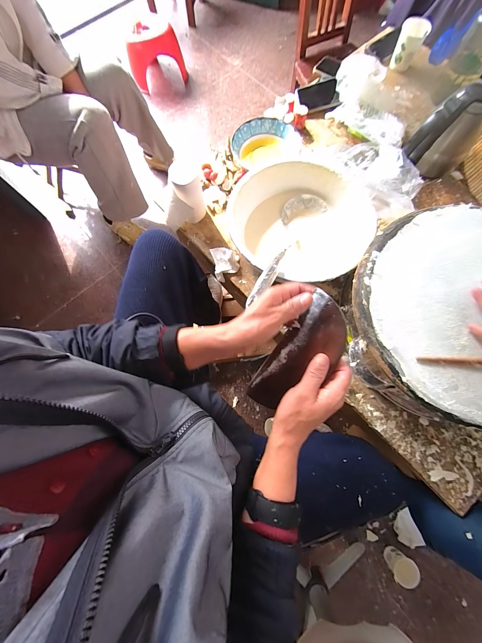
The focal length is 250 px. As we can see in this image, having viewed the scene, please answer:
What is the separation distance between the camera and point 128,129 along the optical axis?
0.984m

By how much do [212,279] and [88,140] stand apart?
0.546 meters

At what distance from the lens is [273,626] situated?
23.2 centimetres

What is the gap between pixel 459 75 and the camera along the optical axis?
2.190 feet

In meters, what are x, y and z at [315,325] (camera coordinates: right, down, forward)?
(0.094, 0.005, 0.323)

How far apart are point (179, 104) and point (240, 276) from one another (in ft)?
4.327

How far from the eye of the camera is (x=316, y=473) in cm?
45.5

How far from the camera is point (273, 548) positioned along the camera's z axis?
0.256 metres

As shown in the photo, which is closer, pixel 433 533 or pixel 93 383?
pixel 93 383

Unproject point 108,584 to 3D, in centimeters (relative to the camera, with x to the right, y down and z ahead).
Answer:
(-7.3, 14.4, 13.9)

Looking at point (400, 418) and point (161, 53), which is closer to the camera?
point (400, 418)

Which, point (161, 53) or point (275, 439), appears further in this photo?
point (161, 53)

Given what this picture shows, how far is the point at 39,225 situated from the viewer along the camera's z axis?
1158 millimetres

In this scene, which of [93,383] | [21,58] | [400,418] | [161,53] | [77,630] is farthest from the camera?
[161,53]

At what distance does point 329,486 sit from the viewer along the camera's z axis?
444mm

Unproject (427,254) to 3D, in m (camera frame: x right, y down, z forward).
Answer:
(0.312, -0.112, 0.425)

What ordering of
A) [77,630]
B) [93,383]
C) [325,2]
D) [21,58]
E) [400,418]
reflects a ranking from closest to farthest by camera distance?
[77,630]
[93,383]
[400,418]
[21,58]
[325,2]

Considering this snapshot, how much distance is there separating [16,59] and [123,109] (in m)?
0.283

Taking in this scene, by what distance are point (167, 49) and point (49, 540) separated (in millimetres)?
1891

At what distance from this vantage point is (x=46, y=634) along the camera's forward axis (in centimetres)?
11.0

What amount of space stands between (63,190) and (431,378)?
5.191 feet

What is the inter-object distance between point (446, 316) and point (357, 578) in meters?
0.897

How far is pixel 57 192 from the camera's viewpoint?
1.192m
